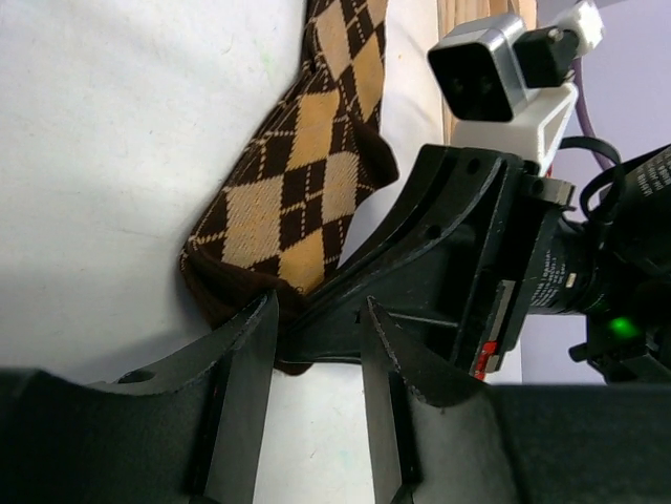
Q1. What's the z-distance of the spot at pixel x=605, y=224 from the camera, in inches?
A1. 8.0 in.

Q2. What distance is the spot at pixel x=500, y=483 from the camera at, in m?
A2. 0.033 m.

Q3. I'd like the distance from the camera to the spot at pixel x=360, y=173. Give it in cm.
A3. 23.8 cm.

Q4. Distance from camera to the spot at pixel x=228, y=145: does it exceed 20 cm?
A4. No.

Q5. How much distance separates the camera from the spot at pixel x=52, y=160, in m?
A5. 0.112 m.

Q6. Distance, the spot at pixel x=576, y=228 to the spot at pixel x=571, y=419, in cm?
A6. 21.5 cm.

